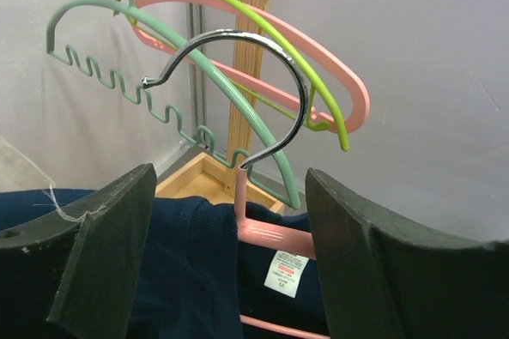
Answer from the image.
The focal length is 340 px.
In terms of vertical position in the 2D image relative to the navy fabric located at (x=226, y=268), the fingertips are further up.
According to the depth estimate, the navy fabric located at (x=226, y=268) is 14.5 centimetres from the camera.
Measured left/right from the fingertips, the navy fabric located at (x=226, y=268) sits 0.1 centimetres to the left.
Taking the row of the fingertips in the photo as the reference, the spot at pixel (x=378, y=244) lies below it.
